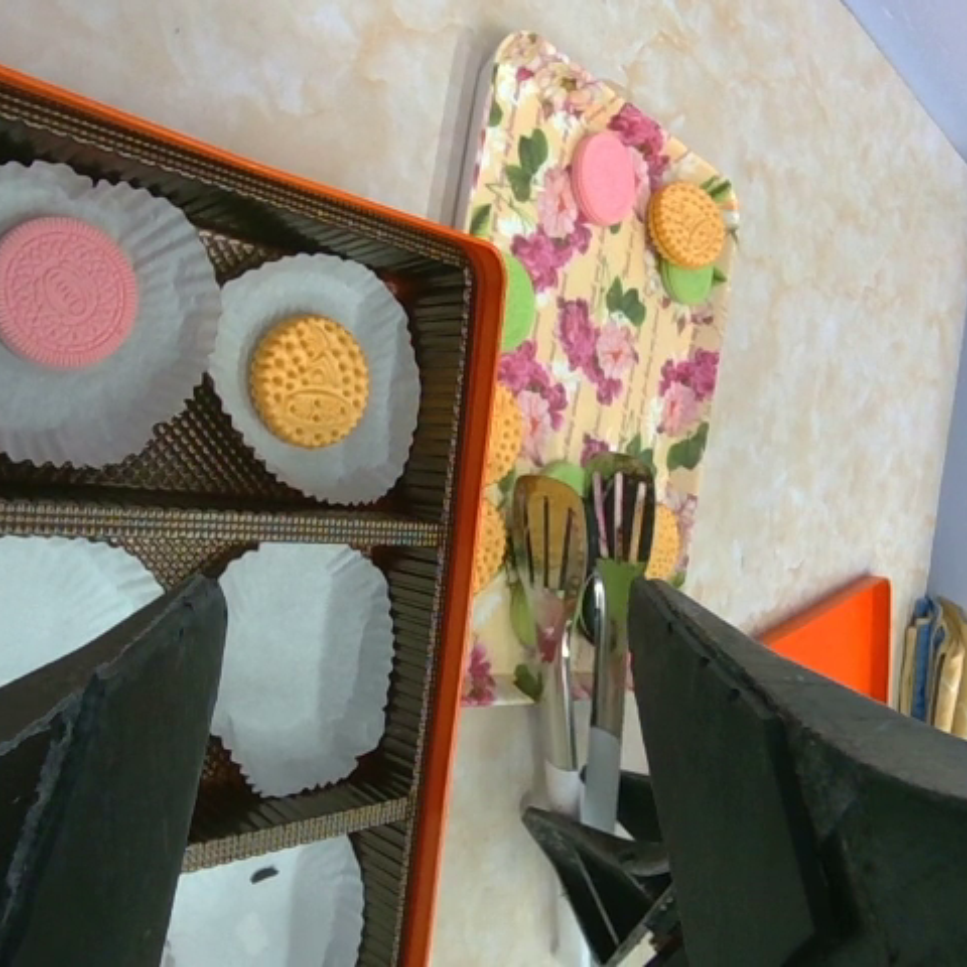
lateral delta fingertips to the pink cookie seen at (61,291)
Measure in metres. Return JSON. Count right as positive.
Answer:
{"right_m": -0.107}
sideways offset the orange cookie seen at (309,379) vs gripper
Measure in metres. Return JSON. Count right as positive.
Answer:
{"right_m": -0.041}
Moving forward 0.09 m along where it's aimed, does the hand stay short of the pink cookie seen at (61,291)? Return JSON.
Answer:
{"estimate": true}
From the camera, how far is the orange cookie seen at (309,379) (metres)? Return JSON.
Answer:
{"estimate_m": 0.315}
